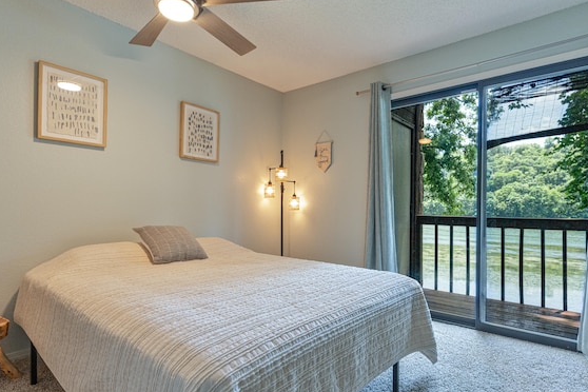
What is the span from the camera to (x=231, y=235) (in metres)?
3.44

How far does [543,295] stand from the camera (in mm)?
2722

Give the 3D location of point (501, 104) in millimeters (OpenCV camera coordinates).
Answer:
(1781, -781, 2783)

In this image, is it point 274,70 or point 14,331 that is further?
point 274,70

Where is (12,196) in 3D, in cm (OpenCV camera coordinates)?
(-182, 1, 210)

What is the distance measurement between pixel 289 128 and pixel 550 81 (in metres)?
2.57

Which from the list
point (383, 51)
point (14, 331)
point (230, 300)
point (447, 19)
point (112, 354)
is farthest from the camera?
point (383, 51)

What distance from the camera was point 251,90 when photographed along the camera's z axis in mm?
3722

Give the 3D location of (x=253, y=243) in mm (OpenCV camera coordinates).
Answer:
(-465, 553, 3683)

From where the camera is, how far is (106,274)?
71.1 inches

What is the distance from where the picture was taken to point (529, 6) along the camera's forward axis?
234cm

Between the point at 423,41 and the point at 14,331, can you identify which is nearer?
the point at 14,331

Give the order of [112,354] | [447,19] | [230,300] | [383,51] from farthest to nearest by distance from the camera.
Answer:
[383,51] → [447,19] → [230,300] → [112,354]

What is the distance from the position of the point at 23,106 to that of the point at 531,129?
3.78 metres

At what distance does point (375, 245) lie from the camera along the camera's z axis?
3.18 metres

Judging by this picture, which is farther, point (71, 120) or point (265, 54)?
point (265, 54)

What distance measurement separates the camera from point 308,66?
3.37 meters

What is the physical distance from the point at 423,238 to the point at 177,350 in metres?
3.07

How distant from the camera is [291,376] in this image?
1.03 m

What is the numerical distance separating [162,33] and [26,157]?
1.42m

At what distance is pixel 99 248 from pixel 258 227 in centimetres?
182

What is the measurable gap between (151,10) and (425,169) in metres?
2.80

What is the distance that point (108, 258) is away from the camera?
2.08 metres
